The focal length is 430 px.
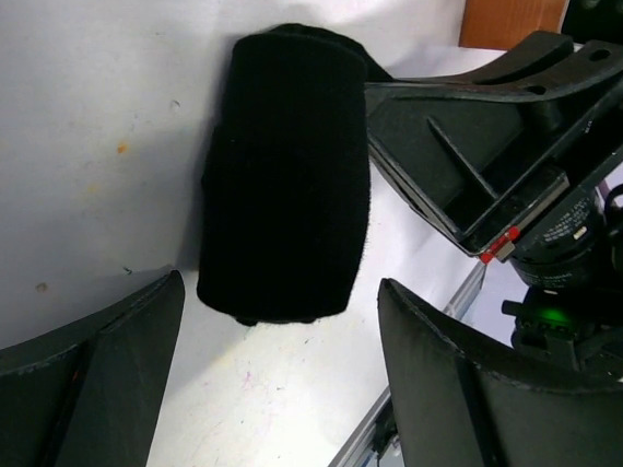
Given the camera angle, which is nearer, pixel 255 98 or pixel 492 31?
pixel 255 98

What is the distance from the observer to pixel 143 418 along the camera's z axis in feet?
0.366

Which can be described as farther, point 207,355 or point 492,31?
point 492,31

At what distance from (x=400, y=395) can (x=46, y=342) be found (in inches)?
3.42

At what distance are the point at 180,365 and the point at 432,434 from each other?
11.0 cm

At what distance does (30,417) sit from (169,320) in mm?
69

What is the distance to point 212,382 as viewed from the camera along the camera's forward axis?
0.189 meters

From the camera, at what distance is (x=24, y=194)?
0.330ft

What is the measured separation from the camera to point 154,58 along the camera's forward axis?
0.118 meters

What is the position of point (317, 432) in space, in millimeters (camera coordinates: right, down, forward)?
(4, 148, 318)

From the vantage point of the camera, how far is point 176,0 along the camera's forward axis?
0.118 meters

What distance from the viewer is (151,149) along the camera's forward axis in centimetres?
12.6

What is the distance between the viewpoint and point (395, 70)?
9.51 inches

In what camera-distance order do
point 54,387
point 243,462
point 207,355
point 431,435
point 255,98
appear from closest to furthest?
point 54,387
point 431,435
point 255,98
point 207,355
point 243,462

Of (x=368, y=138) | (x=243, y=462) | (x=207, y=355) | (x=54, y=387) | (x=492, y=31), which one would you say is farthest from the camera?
(x=492, y=31)

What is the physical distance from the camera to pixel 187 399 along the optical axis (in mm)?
178

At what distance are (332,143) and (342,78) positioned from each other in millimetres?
22

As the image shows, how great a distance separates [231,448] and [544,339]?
199 mm

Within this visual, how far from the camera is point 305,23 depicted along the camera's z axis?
0.166 metres

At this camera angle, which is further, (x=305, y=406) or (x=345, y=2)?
(x=305, y=406)

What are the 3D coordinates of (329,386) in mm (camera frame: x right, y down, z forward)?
(13, 110, 308)

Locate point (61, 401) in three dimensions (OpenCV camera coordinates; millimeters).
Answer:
(-44, 29, 73)

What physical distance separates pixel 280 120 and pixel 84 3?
0.059m
